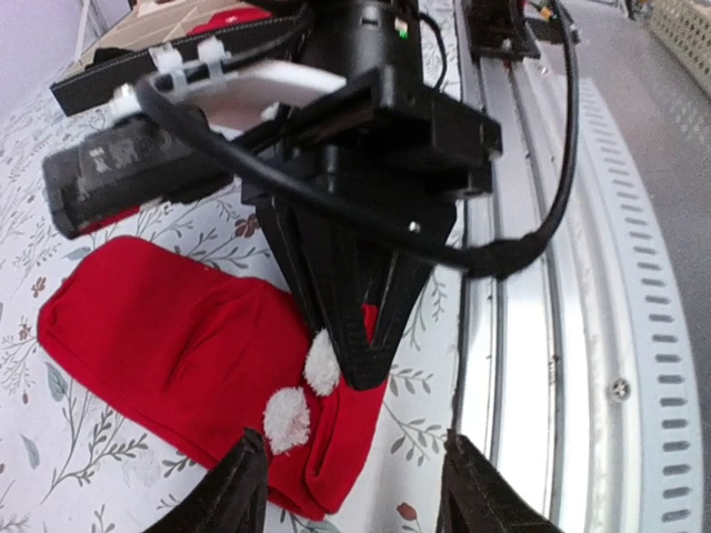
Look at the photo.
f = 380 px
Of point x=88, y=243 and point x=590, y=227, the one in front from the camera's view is point x=590, y=227.
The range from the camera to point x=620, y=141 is 22.7 centimetres.
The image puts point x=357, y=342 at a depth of 13.1 centimetres.
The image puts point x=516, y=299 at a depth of 17.1 centimetres.
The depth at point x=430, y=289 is 18.0 centimetres.
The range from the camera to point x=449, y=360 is 15.8 centimetres.
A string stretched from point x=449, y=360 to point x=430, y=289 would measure 3.7 centimetres.
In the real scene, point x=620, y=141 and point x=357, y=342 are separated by 25.2 centimetres, point to point.
